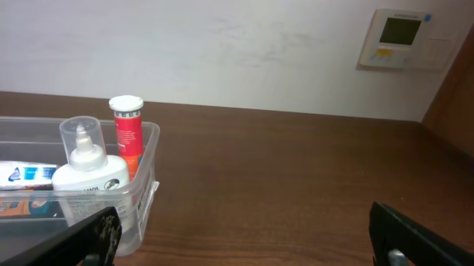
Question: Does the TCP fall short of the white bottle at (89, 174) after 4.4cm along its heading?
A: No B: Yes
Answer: B

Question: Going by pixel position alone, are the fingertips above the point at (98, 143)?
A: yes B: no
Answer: B

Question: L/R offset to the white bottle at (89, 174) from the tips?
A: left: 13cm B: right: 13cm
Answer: A

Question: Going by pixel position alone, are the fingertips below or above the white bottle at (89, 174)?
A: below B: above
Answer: A

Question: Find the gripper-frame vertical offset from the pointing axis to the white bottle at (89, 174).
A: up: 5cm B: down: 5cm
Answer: B

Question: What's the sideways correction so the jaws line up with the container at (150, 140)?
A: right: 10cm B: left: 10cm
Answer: B

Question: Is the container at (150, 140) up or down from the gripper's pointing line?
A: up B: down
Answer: B

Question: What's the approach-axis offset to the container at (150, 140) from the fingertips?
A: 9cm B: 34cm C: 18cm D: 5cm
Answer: C

